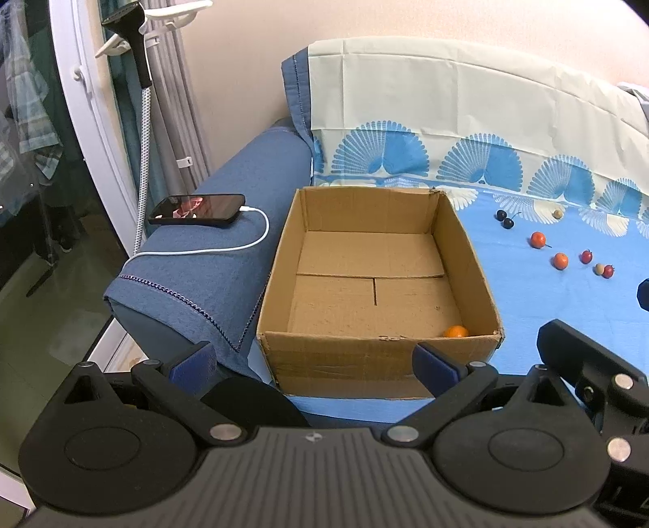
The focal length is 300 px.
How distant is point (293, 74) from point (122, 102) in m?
0.543

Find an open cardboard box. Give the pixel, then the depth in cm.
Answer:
(377, 357), 32.1 cm

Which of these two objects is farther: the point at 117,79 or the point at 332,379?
the point at 117,79

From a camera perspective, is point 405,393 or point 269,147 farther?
point 269,147

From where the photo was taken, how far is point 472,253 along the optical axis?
0.398 m

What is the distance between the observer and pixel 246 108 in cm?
96.6

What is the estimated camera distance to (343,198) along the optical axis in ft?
1.869

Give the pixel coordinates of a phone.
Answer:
[198, 208]

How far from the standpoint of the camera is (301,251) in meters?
0.577

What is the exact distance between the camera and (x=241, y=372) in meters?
0.383

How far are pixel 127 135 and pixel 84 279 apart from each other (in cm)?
79.1

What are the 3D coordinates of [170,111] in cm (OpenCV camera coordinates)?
(-43.2, -47.3, 73.0)

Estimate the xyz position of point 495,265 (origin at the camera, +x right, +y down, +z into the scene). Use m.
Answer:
(0.370, -0.014, 0.546)

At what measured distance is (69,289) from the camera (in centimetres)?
110.7

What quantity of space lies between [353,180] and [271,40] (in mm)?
564

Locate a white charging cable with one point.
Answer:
(227, 249)

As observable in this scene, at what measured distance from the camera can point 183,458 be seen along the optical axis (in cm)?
4.6

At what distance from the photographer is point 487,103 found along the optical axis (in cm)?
62.9

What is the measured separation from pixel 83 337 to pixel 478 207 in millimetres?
1409

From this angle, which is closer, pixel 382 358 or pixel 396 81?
pixel 382 358
